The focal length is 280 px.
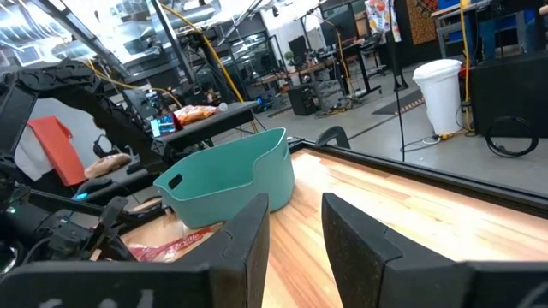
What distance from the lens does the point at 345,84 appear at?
184.76 inches

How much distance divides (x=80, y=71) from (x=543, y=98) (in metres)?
2.40

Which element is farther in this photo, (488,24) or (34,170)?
(34,170)

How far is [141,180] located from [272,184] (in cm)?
61.1

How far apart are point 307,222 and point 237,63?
16.641 feet

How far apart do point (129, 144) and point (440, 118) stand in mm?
2461

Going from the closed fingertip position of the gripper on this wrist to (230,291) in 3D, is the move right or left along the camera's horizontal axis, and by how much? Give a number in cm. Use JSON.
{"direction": "left", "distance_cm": 1.8}

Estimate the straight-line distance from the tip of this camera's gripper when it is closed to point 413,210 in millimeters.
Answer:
352

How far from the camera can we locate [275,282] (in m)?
0.36

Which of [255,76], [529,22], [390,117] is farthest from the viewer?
[255,76]

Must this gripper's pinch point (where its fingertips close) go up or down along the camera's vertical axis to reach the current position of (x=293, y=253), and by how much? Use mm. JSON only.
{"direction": "down", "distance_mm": 124}

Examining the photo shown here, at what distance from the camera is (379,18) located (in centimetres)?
511.0

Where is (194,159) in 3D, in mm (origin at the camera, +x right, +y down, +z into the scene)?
(-179, 11, 645)

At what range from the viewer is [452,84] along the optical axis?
2.20m

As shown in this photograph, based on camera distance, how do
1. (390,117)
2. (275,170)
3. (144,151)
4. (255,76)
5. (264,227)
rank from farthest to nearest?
(255,76) > (390,117) > (144,151) > (275,170) > (264,227)

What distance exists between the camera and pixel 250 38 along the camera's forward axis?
5.14 meters

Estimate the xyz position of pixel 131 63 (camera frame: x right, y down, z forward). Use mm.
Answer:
(-2330, -1513, 4579)

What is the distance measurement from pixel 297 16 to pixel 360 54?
1.70 meters

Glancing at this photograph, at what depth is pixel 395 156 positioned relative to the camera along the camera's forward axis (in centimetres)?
238.2

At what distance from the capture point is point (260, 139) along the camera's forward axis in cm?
61.9

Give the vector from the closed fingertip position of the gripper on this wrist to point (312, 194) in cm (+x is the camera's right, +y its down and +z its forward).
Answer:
(6.8, 5.9, 43.5)

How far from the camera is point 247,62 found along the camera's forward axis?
5182mm

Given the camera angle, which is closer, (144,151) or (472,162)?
(144,151)

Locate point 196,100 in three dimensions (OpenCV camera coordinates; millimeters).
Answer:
(-346, -249, 1272)

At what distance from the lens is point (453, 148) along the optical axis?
7.044 feet

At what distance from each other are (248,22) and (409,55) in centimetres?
299.5

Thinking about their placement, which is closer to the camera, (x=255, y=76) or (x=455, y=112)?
(x=455, y=112)
